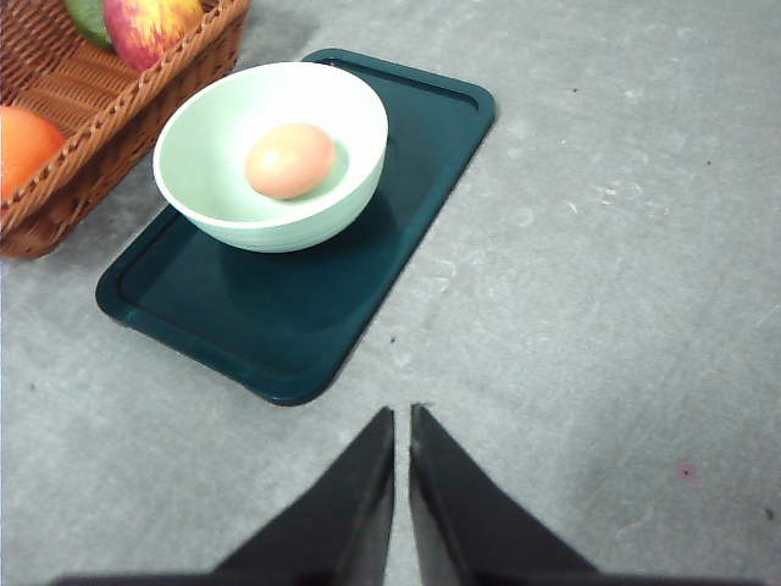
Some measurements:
Is the orange at (31, 139) most distant from the left or right edge of the photo?
right
With scissors working up from the picture's bottom, which of the orange at (31, 139) or the green avocado do they reach first?
the orange
If you counted objects on each side of the photo's vertical midline, which side's count, right or left, would include the orange at (31, 139)?
left
Which direction, left or right, would a camera pan that heads away from the red apple?
right
In a Cartesian frame with y pointing up over the image, would subtracting the y of the orange at (31, 139) from the y of the red apple give a positive or negative number?
positive
If an object sitting exactly at the photo's centre swapped places with the green avocado, which way would that object move, left or right?
left
